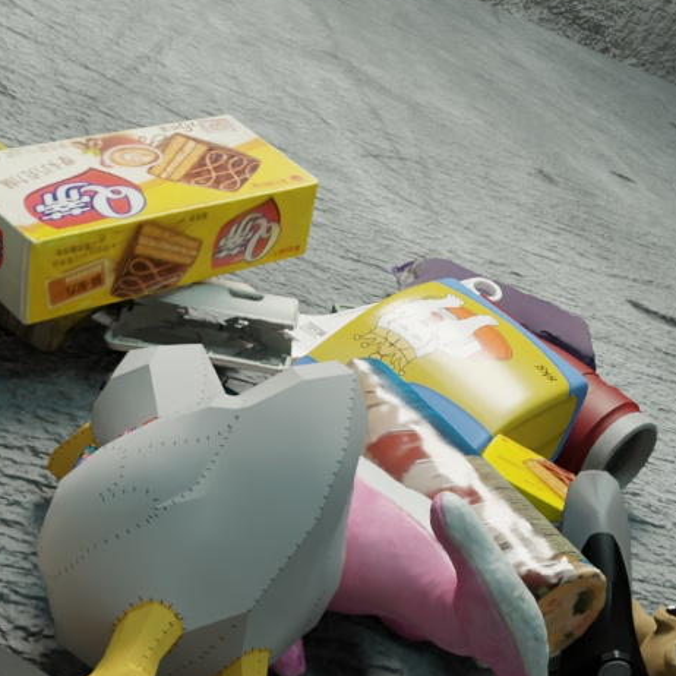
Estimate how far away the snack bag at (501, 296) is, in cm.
124.5
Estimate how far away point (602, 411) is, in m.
1.09
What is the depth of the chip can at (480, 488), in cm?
83.8
